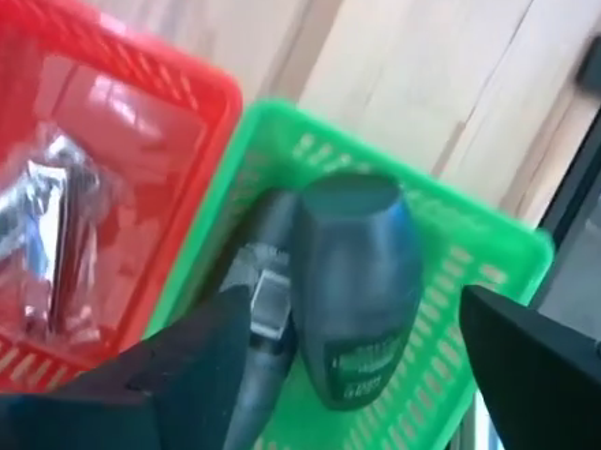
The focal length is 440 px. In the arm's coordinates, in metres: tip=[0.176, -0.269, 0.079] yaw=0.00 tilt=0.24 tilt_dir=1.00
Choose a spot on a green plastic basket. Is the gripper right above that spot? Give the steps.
Green plastic basket: pixel (484, 272)
Spot straight below the gripper: (342, 274)
Error right in the picture ~ 0.055 m
Error up in the picture ~ -0.006 m
Picture right, in the arm's axes = (cos(yaw), sin(yaw)) = (cos(0.00), sin(0.00)) = (1.000, 0.000)
Picture up, in the arm's axes = (-sin(yaw), cos(yaw)) = (0.000, 1.000)
Move = error right * picture right + error up * picture up = 0.055 * (1.000, 0.000) + (-0.006) * (0.000, 1.000) = (0.055, -0.006) m
New position = tip + move = (0.176, -0.269) + (0.055, -0.006) = (0.231, -0.275) m
Distance to move = sqrt(0.055**2 + (-0.006)**2) = 0.055 m
Lined up (within 0.02 m)? 0.055 >= 0.02, so no
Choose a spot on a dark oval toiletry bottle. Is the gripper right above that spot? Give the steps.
Dark oval toiletry bottle: pixel (353, 287)
Spot straight below the gripper: (342, 274)
Error right in the picture ~ 0.003 m
Error up in the picture ~ -0.005 m
Picture right, in the arm's axes = (cos(yaw), sin(yaw)) = (cos(0.00), sin(0.00)) = (1.000, 0.000)
Picture up, in the arm's axes = (-sin(yaw), cos(yaw)) = (0.000, 1.000)
Move = error right * picture right + error up * picture up = 0.003 * (1.000, 0.000) + (-0.005) * (0.000, 1.000) = (0.003, -0.005) m
New position = tip + move = (0.176, -0.269) + (0.003, -0.005) = (0.179, -0.274) m
Distance to move = sqrt(0.003**2 + (-0.005)**2) = 0.006 m
Lined up (within 0.02 m)? 0.006 < 0.02, so yes
